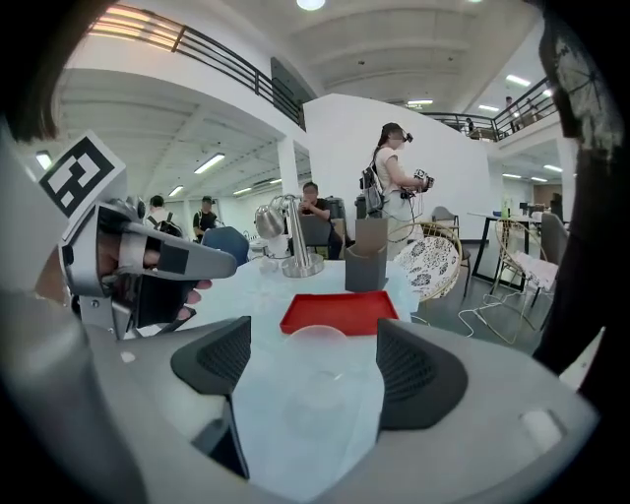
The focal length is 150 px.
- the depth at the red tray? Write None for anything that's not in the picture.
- 27.4 centimeters.
